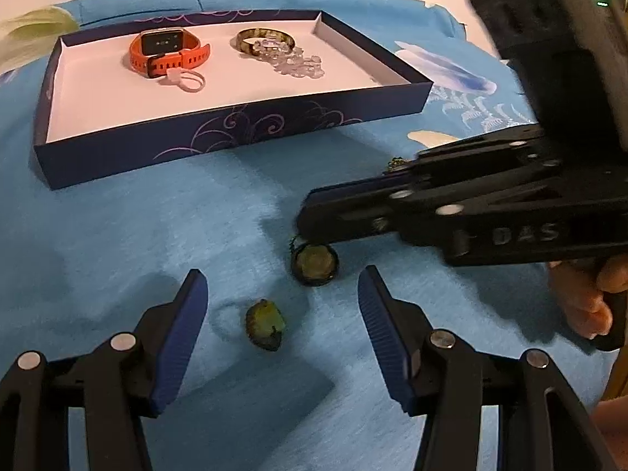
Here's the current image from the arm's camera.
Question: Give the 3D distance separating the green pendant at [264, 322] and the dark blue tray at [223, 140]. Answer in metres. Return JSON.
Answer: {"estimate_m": 0.115}

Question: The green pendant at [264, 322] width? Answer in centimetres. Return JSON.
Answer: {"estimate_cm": 1.6}

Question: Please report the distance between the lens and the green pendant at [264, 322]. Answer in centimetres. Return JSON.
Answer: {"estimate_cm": 12.6}

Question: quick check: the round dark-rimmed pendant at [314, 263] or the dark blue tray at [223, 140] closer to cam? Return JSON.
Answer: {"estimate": "round dark-rimmed pendant"}

